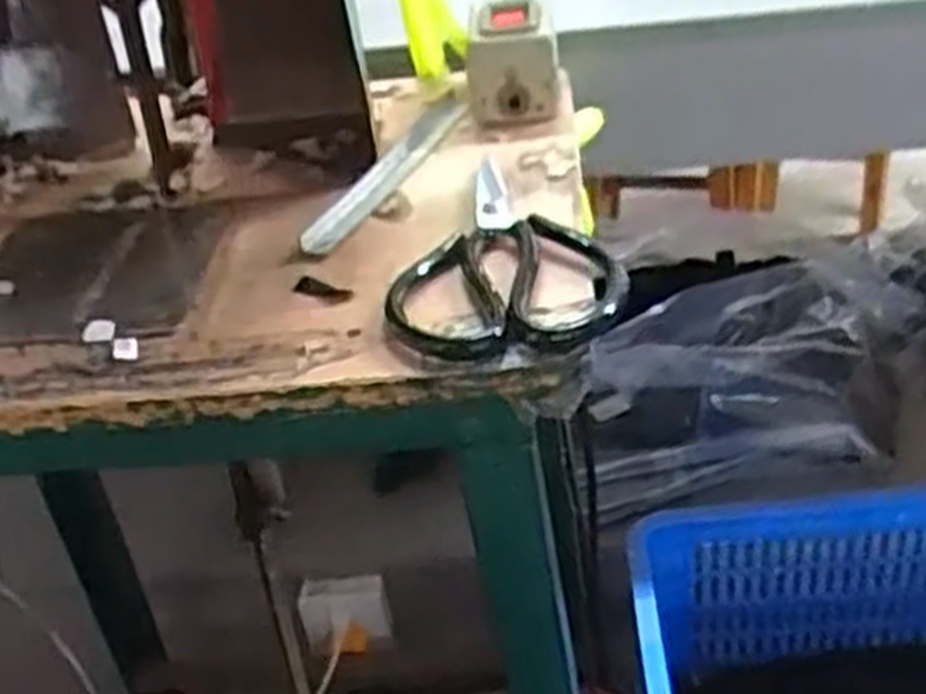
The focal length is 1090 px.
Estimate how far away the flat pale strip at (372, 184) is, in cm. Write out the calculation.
Edges: (463, 98), (306, 256)
Real size ≈ 12.5 cm
Apparent size = √((463 - 306)² + (256 - 98)²) = 223 px
Depth = focal length · real size / apparent size = 1090 · 12.5 / 223 = 61.1 cm
